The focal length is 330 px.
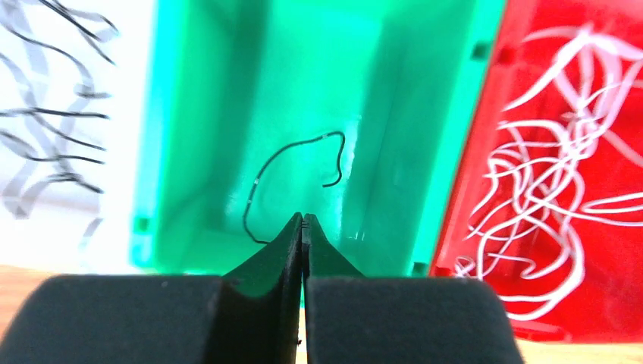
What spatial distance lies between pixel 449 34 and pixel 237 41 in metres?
0.112

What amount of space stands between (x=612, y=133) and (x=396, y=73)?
0.113m

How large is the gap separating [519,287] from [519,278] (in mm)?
11

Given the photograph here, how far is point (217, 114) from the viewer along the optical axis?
0.605ft

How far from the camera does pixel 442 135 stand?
5.16 inches

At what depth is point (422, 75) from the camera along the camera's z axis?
0.519ft

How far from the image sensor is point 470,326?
0.100 ft

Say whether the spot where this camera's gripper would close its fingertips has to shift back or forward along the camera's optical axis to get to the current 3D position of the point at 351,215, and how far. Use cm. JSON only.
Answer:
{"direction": "forward", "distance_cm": 6.2}

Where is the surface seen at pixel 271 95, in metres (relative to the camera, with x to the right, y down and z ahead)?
(-0.027, -0.050, 0.192)

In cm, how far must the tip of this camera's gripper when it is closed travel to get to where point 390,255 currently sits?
4.7

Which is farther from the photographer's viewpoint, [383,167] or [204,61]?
[383,167]

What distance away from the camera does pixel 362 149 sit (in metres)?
0.202

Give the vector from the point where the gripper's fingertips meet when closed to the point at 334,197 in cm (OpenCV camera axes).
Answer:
(1.6, -0.8, 5.8)

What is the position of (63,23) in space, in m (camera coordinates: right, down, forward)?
(-0.136, -0.084, 0.172)

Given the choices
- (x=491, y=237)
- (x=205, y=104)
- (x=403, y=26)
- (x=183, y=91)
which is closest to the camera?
(x=183, y=91)

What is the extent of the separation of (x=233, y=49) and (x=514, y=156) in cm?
17.9

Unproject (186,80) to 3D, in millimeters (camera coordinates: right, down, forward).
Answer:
(-51, -38, 125)

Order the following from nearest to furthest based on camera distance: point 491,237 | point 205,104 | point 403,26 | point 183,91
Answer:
point 183,91, point 205,104, point 403,26, point 491,237

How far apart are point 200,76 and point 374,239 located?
0.125m

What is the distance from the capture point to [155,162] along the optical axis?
120mm

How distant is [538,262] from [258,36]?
22.0 centimetres

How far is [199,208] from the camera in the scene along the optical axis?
0.610ft

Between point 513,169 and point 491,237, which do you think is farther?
point 491,237

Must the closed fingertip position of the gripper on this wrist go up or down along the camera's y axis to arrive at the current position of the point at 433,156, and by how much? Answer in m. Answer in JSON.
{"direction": "up", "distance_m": 0.029}

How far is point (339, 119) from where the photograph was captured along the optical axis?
19.8cm

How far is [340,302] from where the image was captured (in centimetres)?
3.2

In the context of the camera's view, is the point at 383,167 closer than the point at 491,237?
Yes
